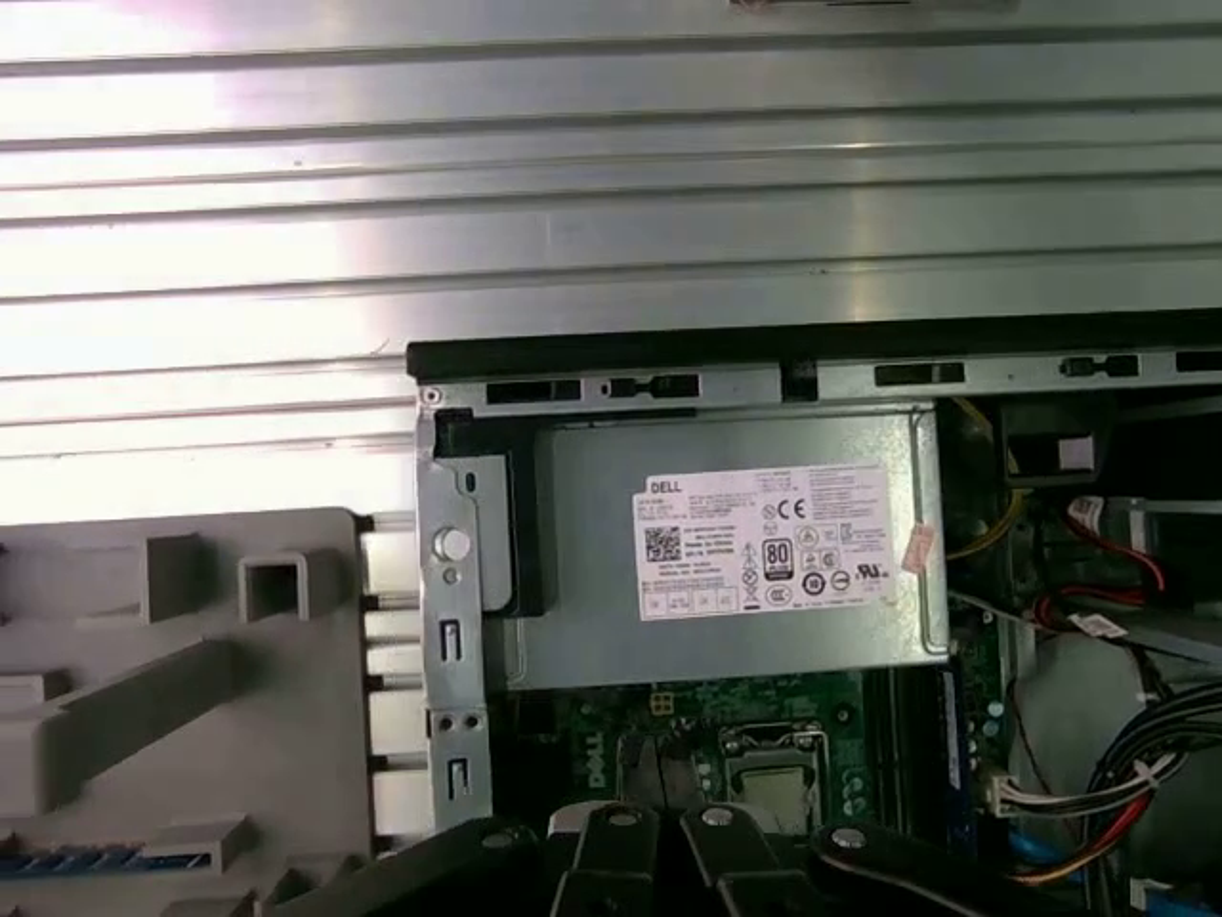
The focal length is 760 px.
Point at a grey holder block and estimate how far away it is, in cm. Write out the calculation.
Pixel: (298, 583)
Endpoints: (240, 587), (343, 583)
Size in the image = sqrt((343 - 240)^2 + (587 - 583)^2) = 103 px
Physical size: about 4.7 cm
Depth = focal length * physical size / size in the image = 760 * 4.7 / 103 = 34.7 cm
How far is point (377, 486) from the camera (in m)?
0.38
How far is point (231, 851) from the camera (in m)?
0.35
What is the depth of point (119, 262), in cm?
37.7
